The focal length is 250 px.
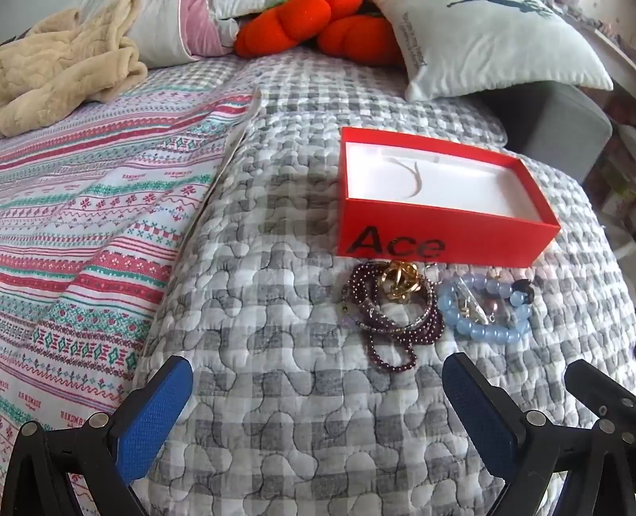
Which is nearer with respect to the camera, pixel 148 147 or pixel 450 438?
pixel 450 438

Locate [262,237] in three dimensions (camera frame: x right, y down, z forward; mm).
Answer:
(-44, -22, 224)

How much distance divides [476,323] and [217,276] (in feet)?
0.634

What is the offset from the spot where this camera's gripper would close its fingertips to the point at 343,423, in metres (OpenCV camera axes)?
(0.014, 0.053, 0.017)

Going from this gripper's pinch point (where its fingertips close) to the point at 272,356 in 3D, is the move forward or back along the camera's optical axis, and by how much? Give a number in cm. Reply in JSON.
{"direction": "forward", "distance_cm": 3.9}

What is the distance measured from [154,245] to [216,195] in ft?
0.280

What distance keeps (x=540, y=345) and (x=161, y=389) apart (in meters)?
0.248

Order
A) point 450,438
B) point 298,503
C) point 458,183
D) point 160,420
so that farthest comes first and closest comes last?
point 458,183 > point 450,438 > point 298,503 > point 160,420

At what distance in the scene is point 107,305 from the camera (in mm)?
227

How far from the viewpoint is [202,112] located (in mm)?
399

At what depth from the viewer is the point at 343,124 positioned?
333 millimetres

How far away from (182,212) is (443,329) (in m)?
0.274

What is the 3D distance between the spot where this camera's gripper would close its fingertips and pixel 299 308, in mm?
63

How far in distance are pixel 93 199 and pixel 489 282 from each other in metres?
0.473

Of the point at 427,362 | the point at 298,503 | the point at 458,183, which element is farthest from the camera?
the point at 458,183

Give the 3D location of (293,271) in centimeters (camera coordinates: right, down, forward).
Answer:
(-1.9, 0.3, 20.8)

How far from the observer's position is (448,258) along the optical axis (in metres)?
0.214

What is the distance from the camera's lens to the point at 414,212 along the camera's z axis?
177mm

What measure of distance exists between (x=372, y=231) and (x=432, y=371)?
0.101m

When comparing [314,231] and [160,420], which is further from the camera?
[314,231]

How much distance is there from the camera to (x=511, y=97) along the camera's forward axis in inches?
14.68

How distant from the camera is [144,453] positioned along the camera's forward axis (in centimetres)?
6.0

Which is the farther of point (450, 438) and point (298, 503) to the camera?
point (450, 438)

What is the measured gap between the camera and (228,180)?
277mm

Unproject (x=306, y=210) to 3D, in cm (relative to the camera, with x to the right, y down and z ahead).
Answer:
(-1.1, -4.7, 24.3)

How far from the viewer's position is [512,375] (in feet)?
0.542

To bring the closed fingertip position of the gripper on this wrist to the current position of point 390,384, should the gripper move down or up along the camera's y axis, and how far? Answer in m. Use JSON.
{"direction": "down", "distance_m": 0.036}
